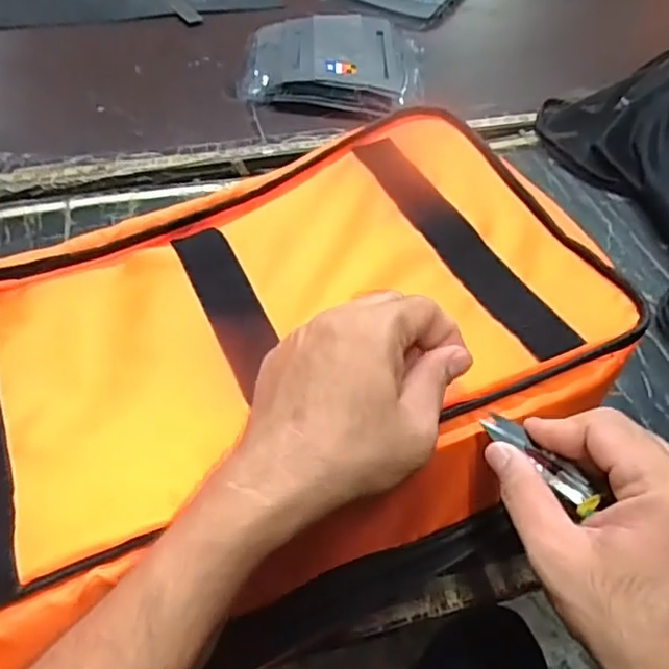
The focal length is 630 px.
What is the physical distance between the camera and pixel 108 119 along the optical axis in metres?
0.894

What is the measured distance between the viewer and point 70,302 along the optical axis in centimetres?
43.9

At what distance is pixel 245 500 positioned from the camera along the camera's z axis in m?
0.258

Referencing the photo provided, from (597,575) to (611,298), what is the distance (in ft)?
0.738

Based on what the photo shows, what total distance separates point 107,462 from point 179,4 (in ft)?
3.335

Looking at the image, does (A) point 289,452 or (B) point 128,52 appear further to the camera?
(B) point 128,52

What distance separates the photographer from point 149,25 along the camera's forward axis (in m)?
1.078

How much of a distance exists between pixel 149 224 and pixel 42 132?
0.493 metres

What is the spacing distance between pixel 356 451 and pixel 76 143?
750 mm

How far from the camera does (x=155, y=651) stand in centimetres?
23.4

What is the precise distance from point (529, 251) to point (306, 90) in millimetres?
592

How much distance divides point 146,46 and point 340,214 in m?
0.741

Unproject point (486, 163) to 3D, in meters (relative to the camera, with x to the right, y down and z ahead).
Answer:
(0.124, -0.140, 0.519)

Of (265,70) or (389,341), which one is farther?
(265,70)

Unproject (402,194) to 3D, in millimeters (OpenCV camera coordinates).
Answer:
(55, -112, 509)

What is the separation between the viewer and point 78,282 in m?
0.454

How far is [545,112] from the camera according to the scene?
0.949 metres

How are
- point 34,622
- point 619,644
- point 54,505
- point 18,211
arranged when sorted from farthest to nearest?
point 18,211
point 54,505
point 34,622
point 619,644

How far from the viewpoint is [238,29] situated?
42.41 inches

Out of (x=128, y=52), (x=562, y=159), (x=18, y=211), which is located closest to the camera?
(x=18, y=211)

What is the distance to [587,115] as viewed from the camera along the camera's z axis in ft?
3.109

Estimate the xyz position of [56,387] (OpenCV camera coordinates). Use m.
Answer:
(-0.168, 0.032, 0.382)

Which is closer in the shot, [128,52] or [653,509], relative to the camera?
[653,509]
